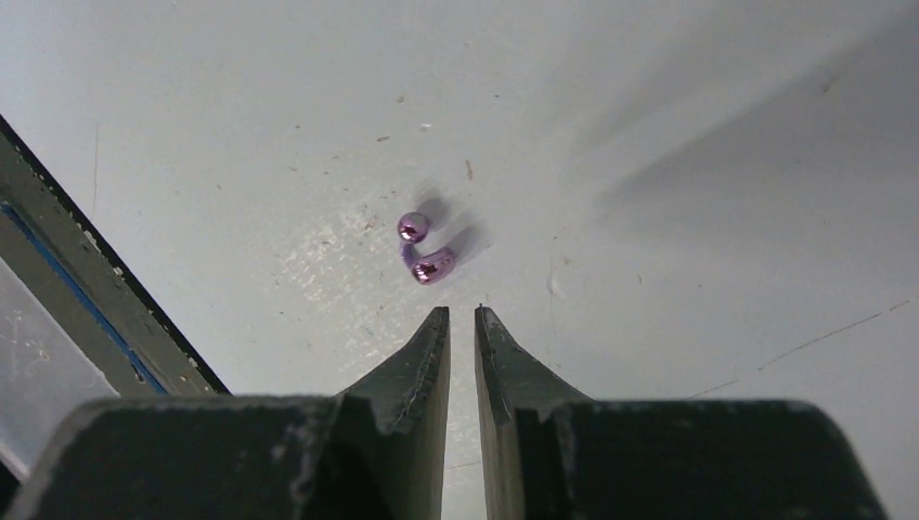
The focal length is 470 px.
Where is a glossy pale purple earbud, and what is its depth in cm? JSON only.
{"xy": [431, 265], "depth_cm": 19.4}
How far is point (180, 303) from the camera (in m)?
0.291
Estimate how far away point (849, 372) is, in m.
0.150
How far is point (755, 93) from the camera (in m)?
0.129
